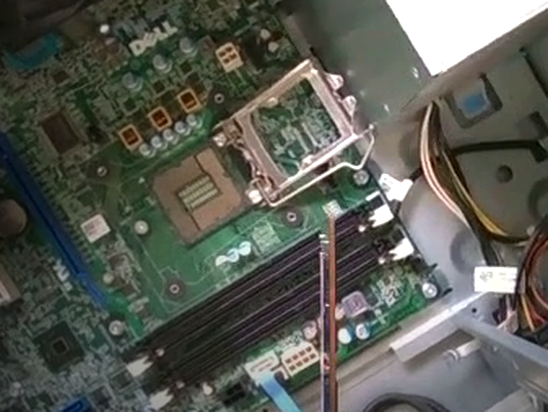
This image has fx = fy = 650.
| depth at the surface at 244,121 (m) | 0.35 |
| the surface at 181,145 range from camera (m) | 0.35 |
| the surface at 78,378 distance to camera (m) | 0.35 |
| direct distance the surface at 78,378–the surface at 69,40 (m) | 0.18 |
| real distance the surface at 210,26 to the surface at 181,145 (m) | 0.07 |
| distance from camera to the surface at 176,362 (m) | 0.34 |
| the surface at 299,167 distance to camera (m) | 0.35 |
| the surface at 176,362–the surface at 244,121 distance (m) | 0.13 |
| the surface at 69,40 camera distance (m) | 0.36 |
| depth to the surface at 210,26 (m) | 0.36 |
